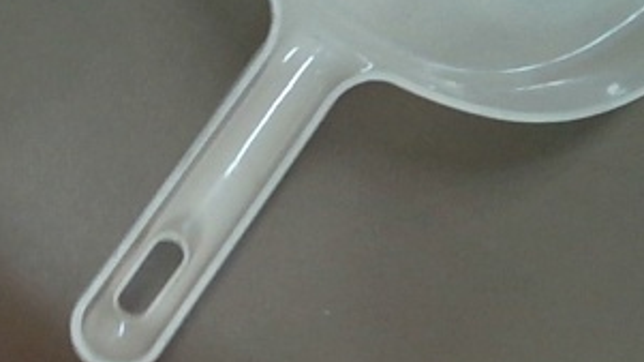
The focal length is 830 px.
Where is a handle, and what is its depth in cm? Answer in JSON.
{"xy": [129, 313], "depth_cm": 27.9}
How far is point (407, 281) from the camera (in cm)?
35.0
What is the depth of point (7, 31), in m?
0.326
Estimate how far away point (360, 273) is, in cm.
34.9
